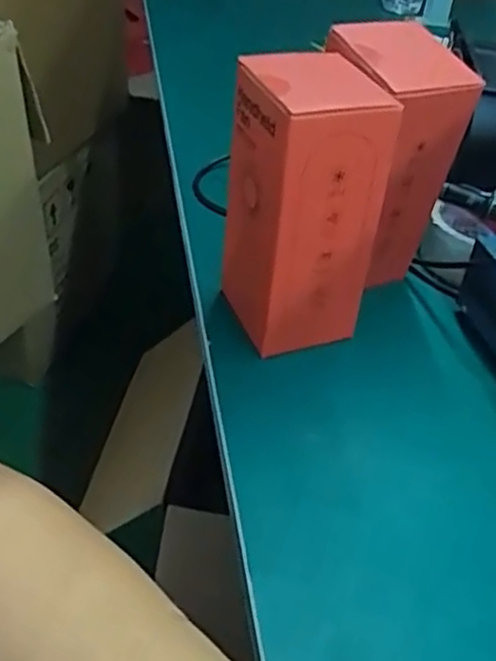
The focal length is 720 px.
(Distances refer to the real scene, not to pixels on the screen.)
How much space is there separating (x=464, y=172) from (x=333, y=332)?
241 millimetres

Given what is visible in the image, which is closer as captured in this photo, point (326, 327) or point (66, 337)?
point (326, 327)

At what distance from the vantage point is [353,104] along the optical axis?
0.400 m

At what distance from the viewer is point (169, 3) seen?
118.4cm

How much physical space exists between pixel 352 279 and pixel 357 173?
8.6cm

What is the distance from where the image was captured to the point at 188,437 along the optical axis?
817 mm

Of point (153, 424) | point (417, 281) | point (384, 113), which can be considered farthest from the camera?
point (153, 424)

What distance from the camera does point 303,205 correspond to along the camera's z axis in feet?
1.429

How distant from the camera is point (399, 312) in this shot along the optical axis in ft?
1.830

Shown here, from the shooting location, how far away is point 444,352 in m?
0.534

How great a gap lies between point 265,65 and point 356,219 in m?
0.112

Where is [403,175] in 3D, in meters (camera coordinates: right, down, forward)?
(0.107, -0.107, 0.489)

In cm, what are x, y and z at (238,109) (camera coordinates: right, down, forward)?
(-0.6, -14.0, 45.1)

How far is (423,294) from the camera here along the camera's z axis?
575mm

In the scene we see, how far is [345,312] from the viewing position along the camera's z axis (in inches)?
19.89

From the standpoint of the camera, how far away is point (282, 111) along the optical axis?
39.7 cm

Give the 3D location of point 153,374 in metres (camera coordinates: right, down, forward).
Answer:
(-0.163, 0.076, 1.270)

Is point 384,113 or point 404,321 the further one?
point 404,321

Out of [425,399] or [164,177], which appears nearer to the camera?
[425,399]

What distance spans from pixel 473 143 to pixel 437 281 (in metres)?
0.138

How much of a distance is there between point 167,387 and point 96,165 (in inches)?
20.43

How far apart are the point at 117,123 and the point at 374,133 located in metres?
1.113

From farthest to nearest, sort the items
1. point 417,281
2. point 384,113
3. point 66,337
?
point 66,337
point 417,281
point 384,113
